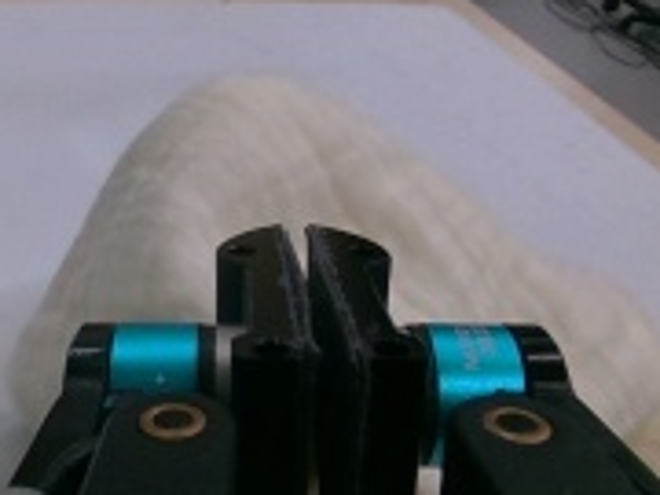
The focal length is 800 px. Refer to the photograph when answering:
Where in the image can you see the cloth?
(265, 152)

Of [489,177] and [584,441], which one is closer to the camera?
[584,441]

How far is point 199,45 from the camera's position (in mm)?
344

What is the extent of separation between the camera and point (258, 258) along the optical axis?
98mm

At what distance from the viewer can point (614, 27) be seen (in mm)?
3373

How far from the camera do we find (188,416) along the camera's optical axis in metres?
0.07

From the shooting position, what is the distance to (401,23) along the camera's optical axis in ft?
1.54

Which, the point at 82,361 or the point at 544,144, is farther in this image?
the point at 544,144

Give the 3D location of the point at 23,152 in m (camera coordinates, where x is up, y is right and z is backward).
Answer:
(0.030, -0.097, -0.242)

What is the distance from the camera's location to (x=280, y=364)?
78 millimetres

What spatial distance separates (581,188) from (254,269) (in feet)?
1.11

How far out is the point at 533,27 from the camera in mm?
2923

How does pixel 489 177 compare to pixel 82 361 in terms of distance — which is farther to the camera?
pixel 489 177

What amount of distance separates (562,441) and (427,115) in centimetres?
33.2

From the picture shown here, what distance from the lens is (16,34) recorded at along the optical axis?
289 mm

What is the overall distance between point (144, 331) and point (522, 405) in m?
0.04

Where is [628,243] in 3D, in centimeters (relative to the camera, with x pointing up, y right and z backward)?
(0.1, 13.3, -38.3)

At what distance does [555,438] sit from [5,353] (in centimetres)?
15.1
